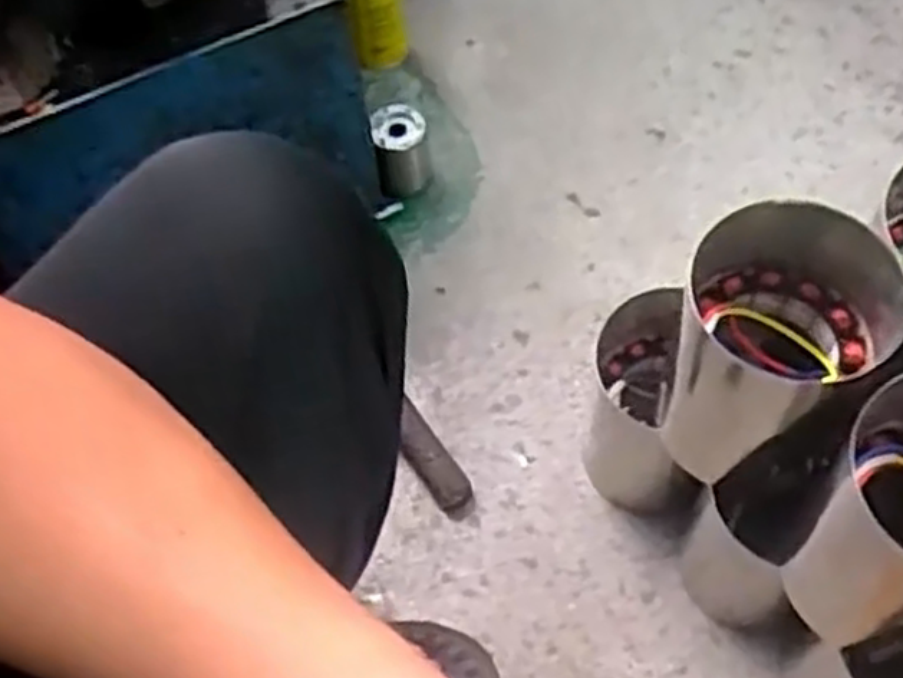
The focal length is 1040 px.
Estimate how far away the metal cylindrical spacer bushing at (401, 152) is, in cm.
98.2
